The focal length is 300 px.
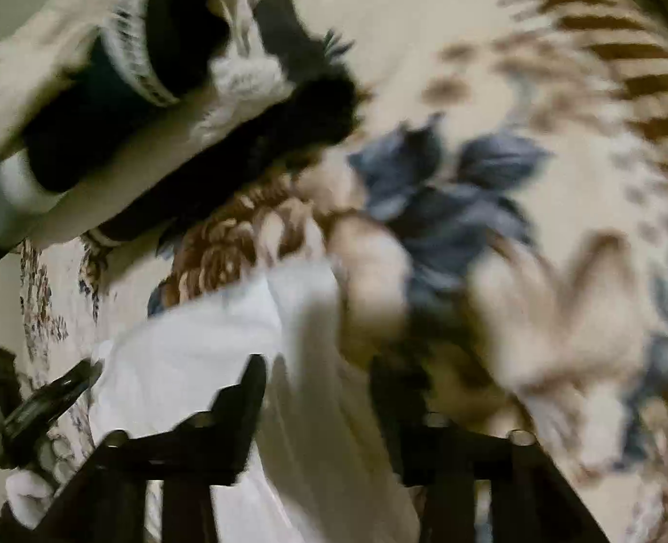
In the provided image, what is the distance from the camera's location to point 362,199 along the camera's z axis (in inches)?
6.99

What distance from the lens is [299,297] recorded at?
0.583 ft

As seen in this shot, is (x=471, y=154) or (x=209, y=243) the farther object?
(x=209, y=243)

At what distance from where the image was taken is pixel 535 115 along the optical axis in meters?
0.132

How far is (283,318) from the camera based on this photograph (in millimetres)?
174

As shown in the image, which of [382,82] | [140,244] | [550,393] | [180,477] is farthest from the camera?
[140,244]

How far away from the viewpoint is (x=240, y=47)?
132 millimetres

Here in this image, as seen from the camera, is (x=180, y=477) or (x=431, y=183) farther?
(x=431, y=183)

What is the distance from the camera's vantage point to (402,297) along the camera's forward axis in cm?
16.2

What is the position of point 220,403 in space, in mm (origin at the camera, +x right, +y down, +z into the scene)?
(-35, 41, 81)

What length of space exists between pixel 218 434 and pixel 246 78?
154 mm

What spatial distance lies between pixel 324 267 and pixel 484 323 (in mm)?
99

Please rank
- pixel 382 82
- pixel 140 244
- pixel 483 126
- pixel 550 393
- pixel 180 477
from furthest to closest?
1. pixel 140 244
2. pixel 382 82
3. pixel 483 126
4. pixel 550 393
5. pixel 180 477

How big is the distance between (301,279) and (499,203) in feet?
0.411

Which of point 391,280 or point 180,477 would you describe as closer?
point 180,477

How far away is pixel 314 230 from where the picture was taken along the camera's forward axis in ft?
0.620

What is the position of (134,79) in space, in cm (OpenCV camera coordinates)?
(-9.1, -9.2, 9.4)

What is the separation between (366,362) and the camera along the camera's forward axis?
0.546ft

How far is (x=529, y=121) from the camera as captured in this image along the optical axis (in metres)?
0.134

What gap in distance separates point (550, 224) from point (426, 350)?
0.328 ft

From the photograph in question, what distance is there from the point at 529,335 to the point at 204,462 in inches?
6.11

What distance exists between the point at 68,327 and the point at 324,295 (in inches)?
23.53

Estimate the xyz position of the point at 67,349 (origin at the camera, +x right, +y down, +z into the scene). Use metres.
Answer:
(-0.566, 0.158, 0.425)
